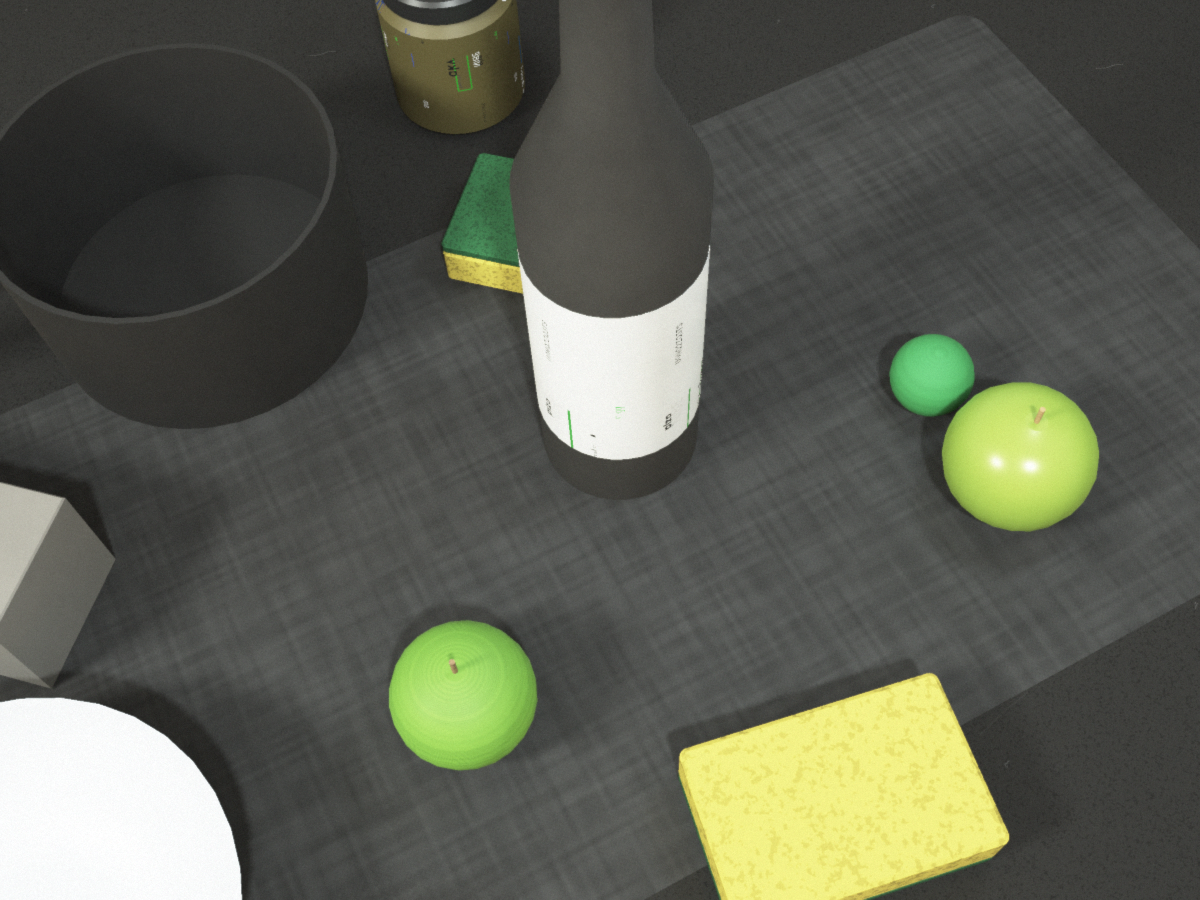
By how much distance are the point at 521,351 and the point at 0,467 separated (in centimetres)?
26.3

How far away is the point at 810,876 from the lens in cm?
51.8

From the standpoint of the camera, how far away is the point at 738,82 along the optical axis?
76.9 cm

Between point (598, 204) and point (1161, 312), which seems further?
point (1161, 312)

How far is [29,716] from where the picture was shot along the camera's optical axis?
1.794 feet

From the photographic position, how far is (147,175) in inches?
28.54

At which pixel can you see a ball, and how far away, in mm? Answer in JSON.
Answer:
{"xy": [932, 375], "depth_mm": 624}

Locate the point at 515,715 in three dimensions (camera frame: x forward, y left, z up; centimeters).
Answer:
(54.2, 3.4, -10.8)

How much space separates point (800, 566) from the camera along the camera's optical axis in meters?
0.618

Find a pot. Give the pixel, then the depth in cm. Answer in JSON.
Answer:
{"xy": [182, 228], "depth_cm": 72.3}

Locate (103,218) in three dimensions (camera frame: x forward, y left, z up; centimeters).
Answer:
(72.3, 26.9, 12.6)

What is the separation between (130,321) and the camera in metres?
0.581

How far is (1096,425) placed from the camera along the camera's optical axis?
2.132ft

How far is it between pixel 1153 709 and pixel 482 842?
0.969ft

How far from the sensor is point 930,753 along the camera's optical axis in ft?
1.774

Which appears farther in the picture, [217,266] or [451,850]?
[217,266]

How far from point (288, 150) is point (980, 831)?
1.572ft

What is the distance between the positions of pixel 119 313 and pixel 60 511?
0.158 metres

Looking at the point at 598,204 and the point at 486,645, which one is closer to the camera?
the point at 598,204
